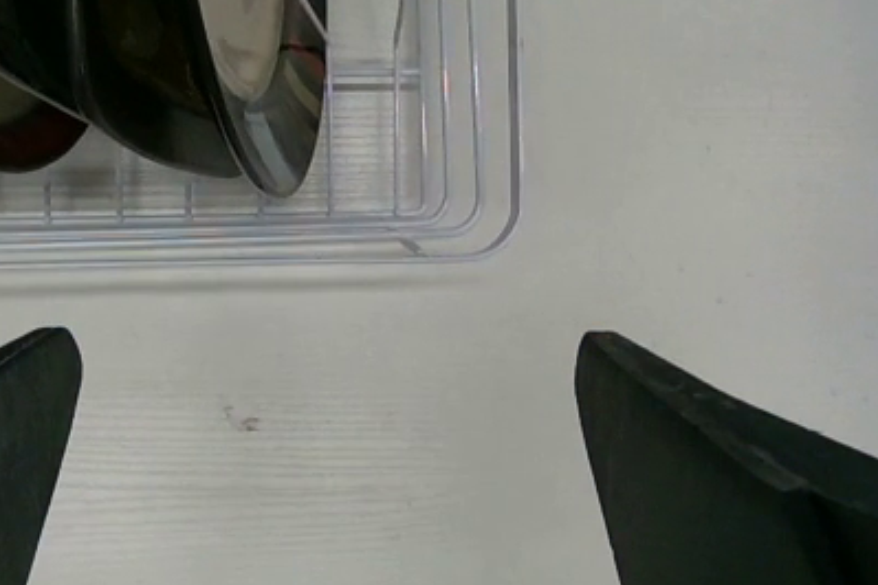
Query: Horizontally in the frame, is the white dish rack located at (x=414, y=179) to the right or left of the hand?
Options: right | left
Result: right
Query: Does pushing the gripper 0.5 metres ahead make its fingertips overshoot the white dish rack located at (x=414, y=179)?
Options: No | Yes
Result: Yes
